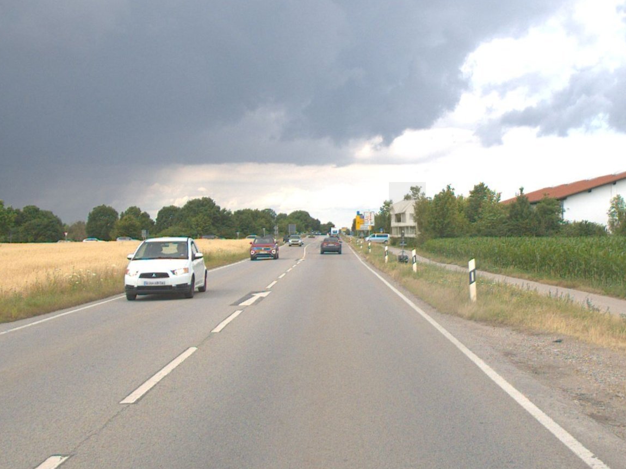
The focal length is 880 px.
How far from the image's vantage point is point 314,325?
1505 cm

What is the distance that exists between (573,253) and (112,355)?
1004 inches

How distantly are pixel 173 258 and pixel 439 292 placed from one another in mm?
7130

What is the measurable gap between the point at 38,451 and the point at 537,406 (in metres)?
4.29

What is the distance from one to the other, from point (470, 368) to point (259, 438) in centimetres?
416

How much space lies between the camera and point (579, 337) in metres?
12.2

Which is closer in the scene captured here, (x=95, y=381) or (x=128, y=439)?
(x=128, y=439)

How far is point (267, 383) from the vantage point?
9.08m

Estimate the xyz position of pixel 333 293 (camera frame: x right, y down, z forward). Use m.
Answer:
(0.54, 1.50, 23.35)

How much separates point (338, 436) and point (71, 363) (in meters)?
5.19

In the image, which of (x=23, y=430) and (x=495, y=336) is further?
(x=495, y=336)

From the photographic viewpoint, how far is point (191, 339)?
42.8 feet

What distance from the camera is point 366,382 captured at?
361 inches

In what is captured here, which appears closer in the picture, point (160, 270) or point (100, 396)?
point (100, 396)

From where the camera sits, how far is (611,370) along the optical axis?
9612 millimetres

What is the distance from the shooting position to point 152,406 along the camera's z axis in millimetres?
7812

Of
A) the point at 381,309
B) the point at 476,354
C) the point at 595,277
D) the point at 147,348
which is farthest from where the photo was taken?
the point at 595,277

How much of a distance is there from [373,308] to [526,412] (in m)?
11.0

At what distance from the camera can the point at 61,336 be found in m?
14.3

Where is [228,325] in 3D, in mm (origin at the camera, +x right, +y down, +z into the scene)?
(-1428, 1471, 14889)

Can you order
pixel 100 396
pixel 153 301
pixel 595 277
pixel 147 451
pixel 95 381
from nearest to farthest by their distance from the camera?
1. pixel 147 451
2. pixel 100 396
3. pixel 95 381
4. pixel 153 301
5. pixel 595 277

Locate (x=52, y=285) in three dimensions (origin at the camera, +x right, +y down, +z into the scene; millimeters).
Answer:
(-7363, 1363, 25214)

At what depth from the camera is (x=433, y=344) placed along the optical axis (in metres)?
12.4
